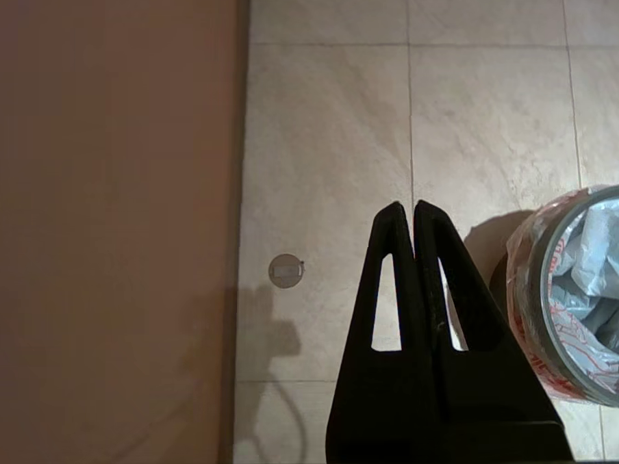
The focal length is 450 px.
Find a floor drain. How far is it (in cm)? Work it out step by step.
Pixel: (287, 267)
Endpoints: (268, 271), (303, 271)
Apparent size = 303 − 268 = 35 px
True size ≈ 6.1 cm
Distance = focal length × true size ÷ apparent size = 450 × 6.1 ÷ 35 = 78.4 cm
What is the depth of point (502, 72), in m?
0.848
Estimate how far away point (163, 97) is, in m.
0.508
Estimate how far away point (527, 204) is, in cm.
80.5
